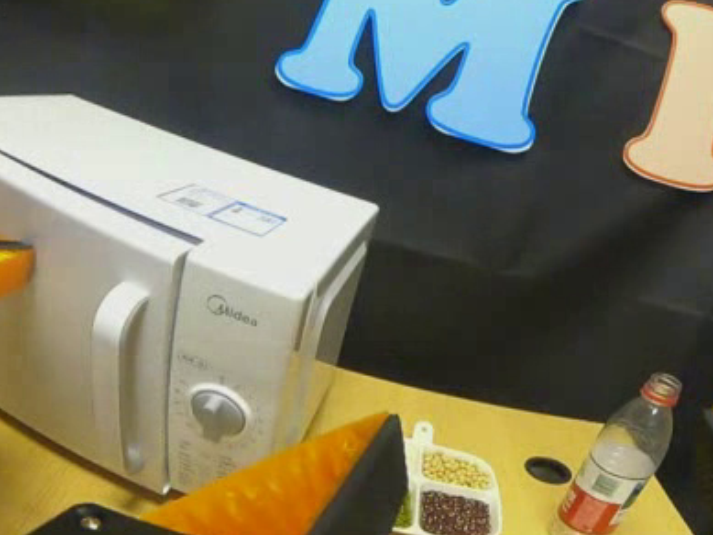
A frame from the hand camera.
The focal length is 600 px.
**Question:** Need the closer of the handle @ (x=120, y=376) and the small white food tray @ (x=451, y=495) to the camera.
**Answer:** handle

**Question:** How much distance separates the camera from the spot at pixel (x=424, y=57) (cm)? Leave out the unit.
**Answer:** 70.0

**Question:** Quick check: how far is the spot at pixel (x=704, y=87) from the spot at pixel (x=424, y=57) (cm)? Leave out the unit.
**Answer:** 39.7

